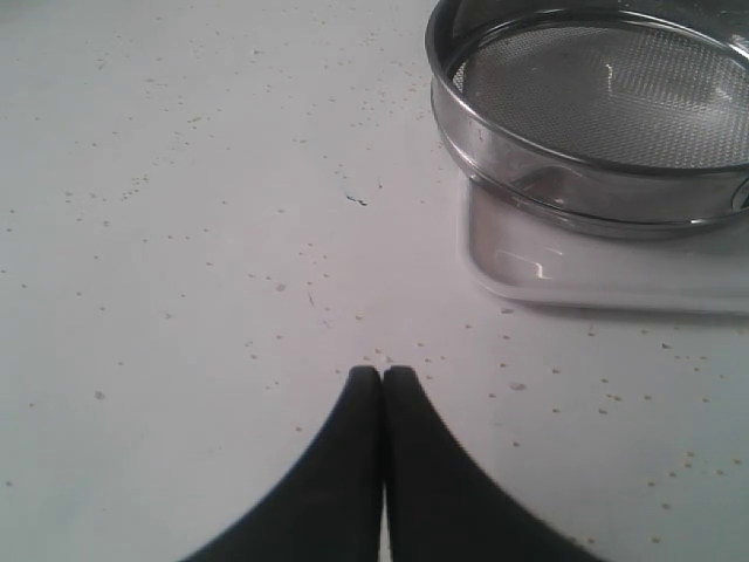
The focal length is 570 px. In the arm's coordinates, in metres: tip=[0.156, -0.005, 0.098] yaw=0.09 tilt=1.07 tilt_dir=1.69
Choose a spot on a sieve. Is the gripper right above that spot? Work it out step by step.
Sieve: at (597, 111)
Spot straight below the gripper: (392, 553)
Offset right in the picture ≈ 0.121 m
Offset up in the picture ≈ 0.222 m
Picture right, in the arm's axes = (cos(yaw), sin(yaw)) = (cos(0.09), sin(0.09)) = (0.996, 0.090)
Picture up, in the arm's axes = (-sin(yaw), cos(yaw)) = (-0.090, 0.996)
Move = offset right × picture right + offset up × picture up = 0.121 × (0.996, 0.090) + 0.222 × (-0.090, 0.996) = (0.101, 0.232) m
Goal = tip + move = (0.156, -0.005) + (0.101, 0.232) = (0.257, 0.227) m
Length of the move = √(0.101² + 0.232²) = 0.253 m
Lined up (within 0.02 m)? 0.253 ≥ 0.02, so no
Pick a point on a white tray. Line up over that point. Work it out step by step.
White tray: at (527, 260)
Spot straight below the gripper: (392, 553)
Offset right in the picture ≈ 0.069 m
Offset up in the picture ≈ 0.128 m
Picture right, in the arm's axes = (cos(yaw), sin(yaw)) = (cos(0.09), sin(0.09)) = (0.996, 0.090)
Picture up, in the arm's axes = (-sin(yaw), cos(yaw)) = (-0.090, 0.996)
Move = offset right × picture right + offset up × picture up = 0.069 × (0.996, 0.090) + 0.128 × (-0.090, 0.996) = (0.057, 0.134) m
Goal = tip + move = (0.156, -0.005) + (0.057, 0.134) = (0.213, 0.129) m
Length of the move = √(0.057² + 0.134²) = 0.146 m
Lined up before the move (within 0.02 m)? 0.146 ≥ 0.02, so no
